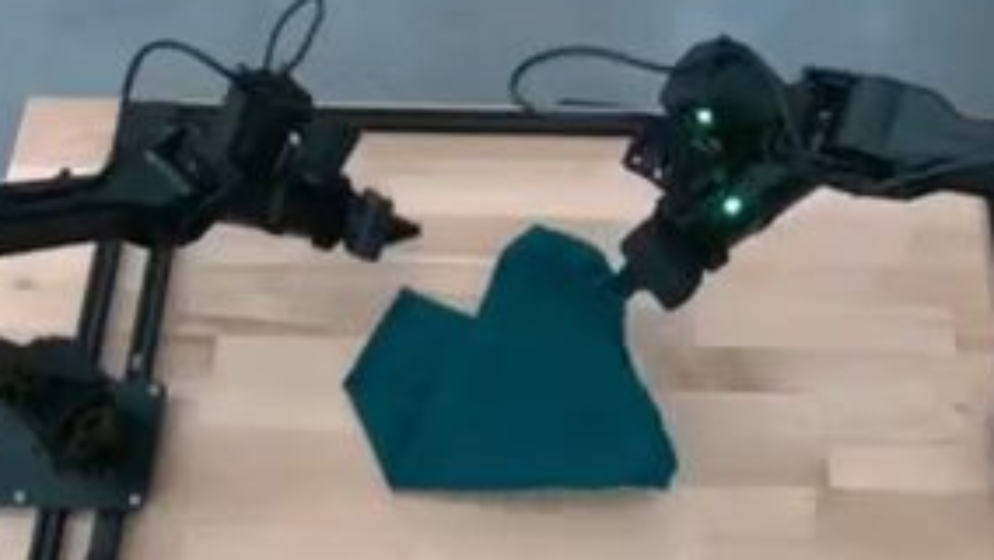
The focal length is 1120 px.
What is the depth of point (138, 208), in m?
0.83
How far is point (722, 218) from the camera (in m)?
0.81
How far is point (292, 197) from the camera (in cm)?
95.1
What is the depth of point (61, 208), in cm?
77.4
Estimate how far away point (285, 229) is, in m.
0.96
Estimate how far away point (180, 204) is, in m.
0.85
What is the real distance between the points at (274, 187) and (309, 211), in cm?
3.7
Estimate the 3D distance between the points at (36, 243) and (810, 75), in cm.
54.8
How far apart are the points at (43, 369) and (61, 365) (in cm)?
3.1
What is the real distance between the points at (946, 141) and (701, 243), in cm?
19.1
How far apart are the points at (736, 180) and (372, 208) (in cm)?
31.0
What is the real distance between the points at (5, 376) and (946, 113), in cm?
70.4
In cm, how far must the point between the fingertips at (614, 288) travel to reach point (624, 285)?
1.7
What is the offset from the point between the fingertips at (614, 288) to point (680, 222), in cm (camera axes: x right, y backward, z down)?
4.6, 7.1, -4.8
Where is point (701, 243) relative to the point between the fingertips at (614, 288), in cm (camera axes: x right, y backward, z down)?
6.1, 7.3, -3.2
